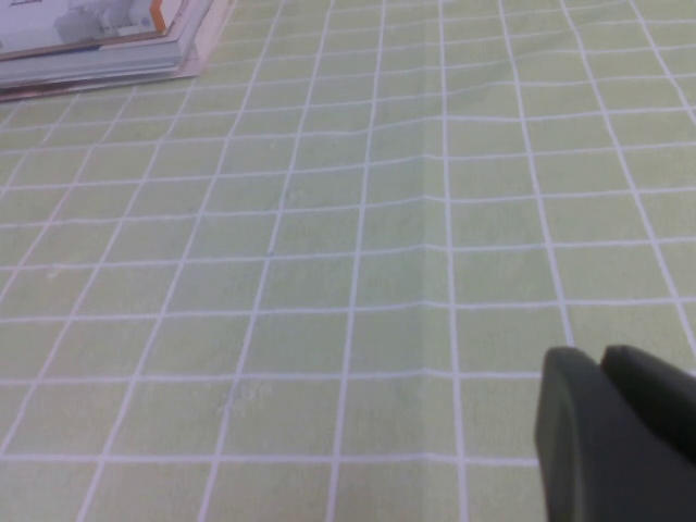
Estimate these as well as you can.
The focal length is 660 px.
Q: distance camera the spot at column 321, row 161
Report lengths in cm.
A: 41.0 cm
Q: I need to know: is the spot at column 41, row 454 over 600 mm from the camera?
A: no
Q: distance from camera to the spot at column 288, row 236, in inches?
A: 14.2 in
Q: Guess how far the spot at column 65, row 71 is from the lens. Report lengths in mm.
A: 540 mm
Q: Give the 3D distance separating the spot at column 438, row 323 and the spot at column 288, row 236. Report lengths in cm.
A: 10.7 cm
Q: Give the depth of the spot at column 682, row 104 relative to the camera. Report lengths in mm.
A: 389 mm
